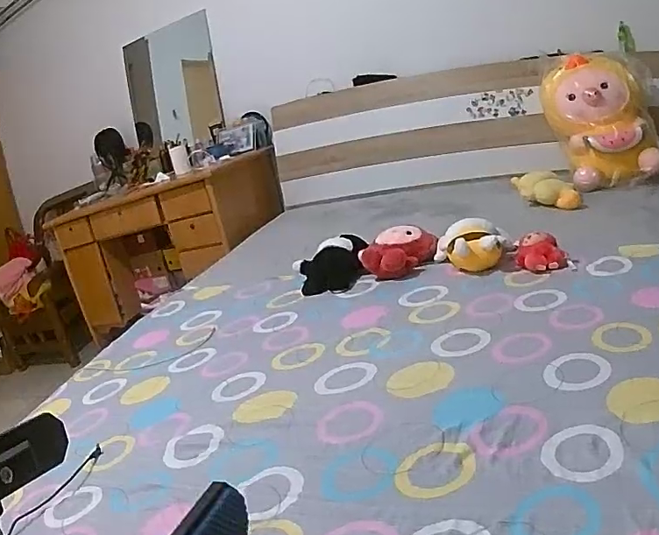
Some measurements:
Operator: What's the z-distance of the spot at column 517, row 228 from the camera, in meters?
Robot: Around 1.500 m
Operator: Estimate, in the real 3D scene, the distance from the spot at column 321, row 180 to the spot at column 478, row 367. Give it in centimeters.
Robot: Around 173.6 cm
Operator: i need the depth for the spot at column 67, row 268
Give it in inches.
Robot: Around 104.9 in
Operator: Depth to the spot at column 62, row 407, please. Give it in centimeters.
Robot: Around 111.4 cm
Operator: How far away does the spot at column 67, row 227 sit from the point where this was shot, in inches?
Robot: Around 100.9 in
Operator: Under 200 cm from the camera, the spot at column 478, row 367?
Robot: Yep
